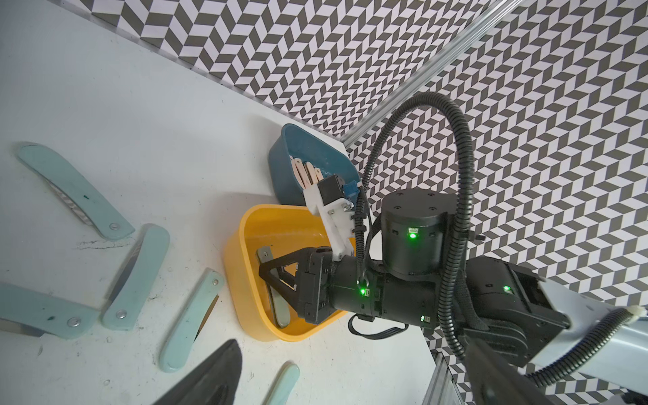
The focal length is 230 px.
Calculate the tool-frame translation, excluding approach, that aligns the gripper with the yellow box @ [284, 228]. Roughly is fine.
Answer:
left 10 centimetres; down 11 centimetres
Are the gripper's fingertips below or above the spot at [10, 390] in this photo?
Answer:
above
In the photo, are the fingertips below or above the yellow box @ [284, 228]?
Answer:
below
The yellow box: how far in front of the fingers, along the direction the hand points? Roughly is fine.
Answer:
28 centimetres
